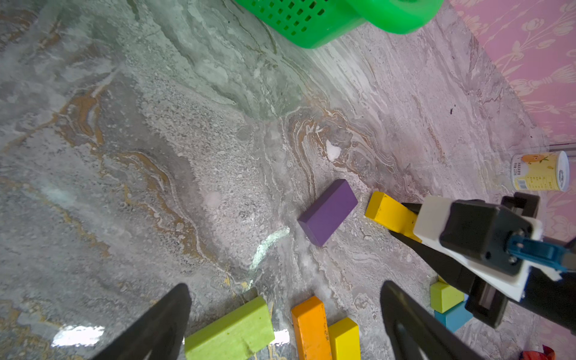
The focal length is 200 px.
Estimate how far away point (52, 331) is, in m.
0.11
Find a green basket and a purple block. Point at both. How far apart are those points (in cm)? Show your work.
Green basket: at (299, 22), depth: about 15.4 cm
Purple block: at (327, 212), depth: about 18.7 cm
Difference across the image: about 14.4 cm
Depth difference = 18.7 - 15.4 = 3.3 cm
Straight-line distance = sqrt(difference across the image^2 + depth difference^2) = sqrt(14.4^2 + 3.3^2) = 14.8 cm
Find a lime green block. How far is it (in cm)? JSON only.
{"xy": [230, 330], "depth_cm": 14.4}
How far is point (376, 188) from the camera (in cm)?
24.0
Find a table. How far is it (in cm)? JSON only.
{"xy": [156, 156], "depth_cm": 13.9}
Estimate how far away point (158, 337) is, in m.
0.07
